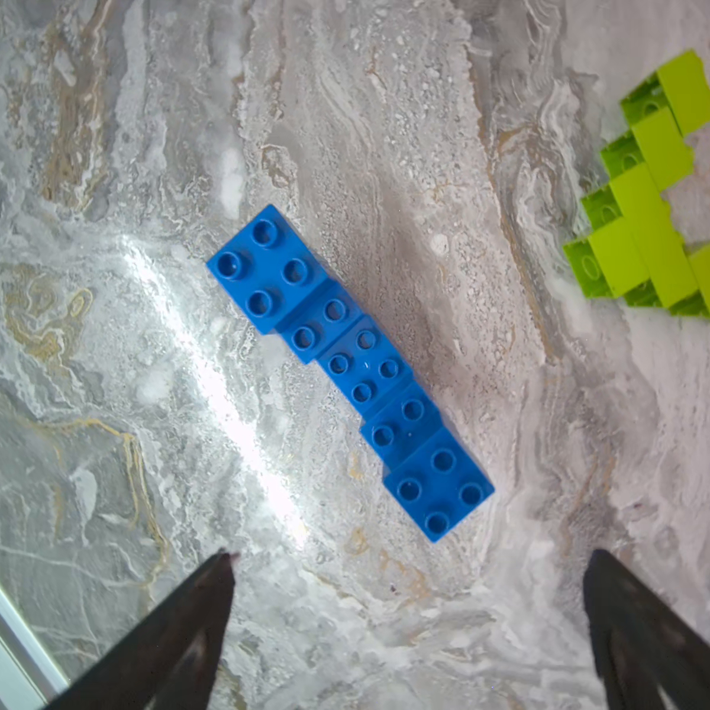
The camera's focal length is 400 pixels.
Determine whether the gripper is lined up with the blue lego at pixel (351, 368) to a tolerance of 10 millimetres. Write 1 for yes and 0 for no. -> 0
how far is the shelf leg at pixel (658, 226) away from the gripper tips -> I'd put it at 185 millimetres.
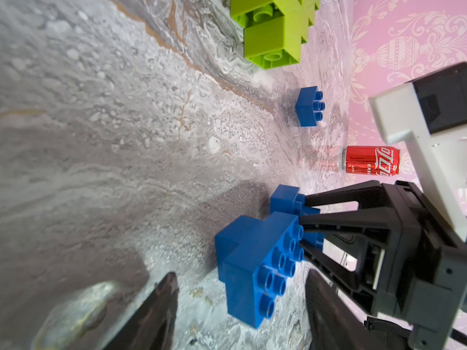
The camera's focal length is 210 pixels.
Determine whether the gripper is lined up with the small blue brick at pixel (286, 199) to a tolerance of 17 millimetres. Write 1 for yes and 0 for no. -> 0
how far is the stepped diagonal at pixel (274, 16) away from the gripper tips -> I'd put it at 149 millimetres.
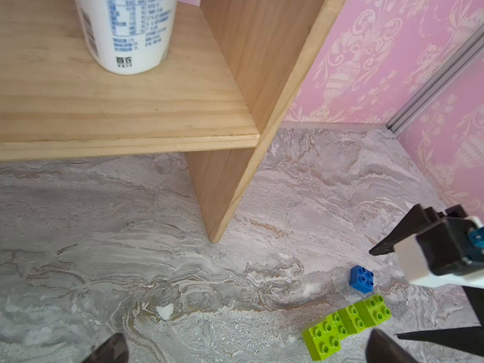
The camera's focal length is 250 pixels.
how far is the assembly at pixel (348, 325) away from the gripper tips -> I'd put it at 294 millimetres.
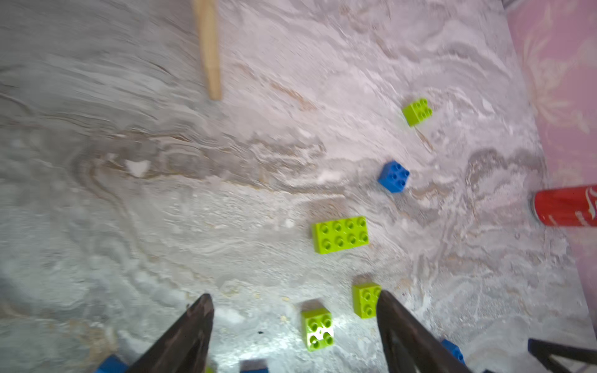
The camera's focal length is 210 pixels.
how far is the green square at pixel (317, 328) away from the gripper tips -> I'd put it at 172 millimetres.
